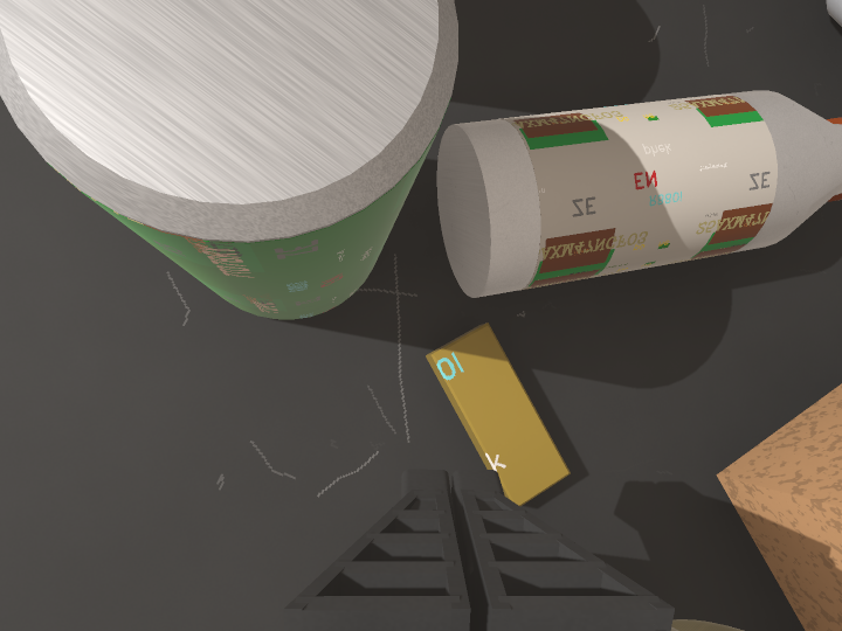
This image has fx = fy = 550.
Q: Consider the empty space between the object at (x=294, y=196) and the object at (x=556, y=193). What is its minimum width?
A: 0.9 inches
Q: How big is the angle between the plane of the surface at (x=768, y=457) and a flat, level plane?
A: 90°
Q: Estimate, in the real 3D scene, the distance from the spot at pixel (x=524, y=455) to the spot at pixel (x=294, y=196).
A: 5.6 inches
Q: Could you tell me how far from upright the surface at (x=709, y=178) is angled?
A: 75°
